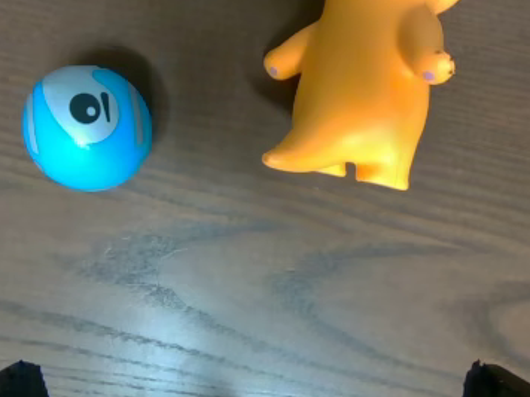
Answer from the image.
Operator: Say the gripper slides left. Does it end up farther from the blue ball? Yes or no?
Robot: No.
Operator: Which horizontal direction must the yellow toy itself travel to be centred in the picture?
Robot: Left.
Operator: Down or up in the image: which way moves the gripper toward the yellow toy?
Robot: Up.
